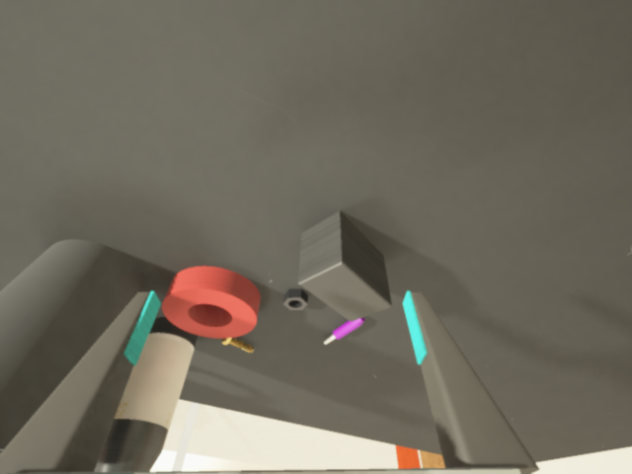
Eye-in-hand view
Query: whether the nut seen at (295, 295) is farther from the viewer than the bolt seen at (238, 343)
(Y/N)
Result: N
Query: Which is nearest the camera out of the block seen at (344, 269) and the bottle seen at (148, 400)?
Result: The block
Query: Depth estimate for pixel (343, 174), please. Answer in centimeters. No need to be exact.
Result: About 17 cm
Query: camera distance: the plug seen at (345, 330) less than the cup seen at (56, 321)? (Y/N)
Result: N
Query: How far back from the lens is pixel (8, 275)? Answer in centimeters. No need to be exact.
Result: About 24 cm
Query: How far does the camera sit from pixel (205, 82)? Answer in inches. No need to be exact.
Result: About 5 in
